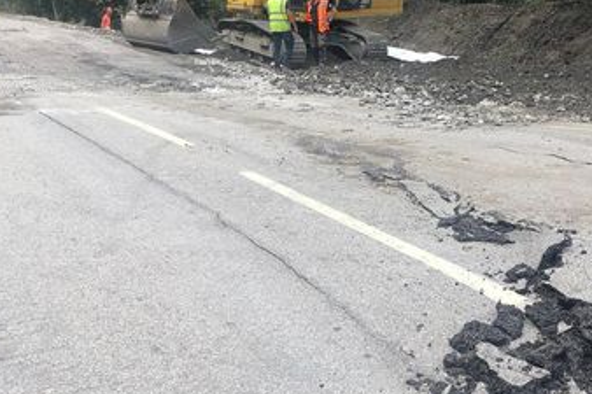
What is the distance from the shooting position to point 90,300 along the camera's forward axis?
17.2 ft

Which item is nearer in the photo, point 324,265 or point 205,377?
point 205,377

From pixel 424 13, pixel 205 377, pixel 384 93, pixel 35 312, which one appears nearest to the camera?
pixel 205 377

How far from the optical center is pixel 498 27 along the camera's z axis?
2170 cm

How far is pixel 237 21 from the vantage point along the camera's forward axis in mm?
20695

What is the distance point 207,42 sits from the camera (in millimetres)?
20822

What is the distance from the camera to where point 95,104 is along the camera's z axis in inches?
509

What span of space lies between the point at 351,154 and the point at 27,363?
517cm

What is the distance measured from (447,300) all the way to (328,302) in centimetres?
70

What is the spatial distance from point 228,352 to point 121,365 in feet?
1.78

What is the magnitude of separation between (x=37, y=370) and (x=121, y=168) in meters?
4.38

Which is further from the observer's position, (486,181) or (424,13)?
(424,13)

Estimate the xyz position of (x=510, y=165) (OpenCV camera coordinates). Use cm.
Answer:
(216, -32, 841)

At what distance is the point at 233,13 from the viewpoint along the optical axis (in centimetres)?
2145

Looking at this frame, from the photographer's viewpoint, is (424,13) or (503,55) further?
(424,13)

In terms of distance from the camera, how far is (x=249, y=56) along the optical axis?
20.1 m

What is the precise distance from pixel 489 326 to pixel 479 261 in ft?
3.52

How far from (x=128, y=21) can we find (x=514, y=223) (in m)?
17.2

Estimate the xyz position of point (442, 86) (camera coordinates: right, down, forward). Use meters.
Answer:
(2.59, -1.95, 14.78)

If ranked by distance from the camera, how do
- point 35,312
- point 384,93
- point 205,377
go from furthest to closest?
point 384,93, point 35,312, point 205,377

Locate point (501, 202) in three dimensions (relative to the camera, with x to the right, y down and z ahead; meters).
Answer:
(1.72, 0.04, 7.01)

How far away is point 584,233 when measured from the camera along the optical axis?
6.13m

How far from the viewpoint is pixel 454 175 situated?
797cm
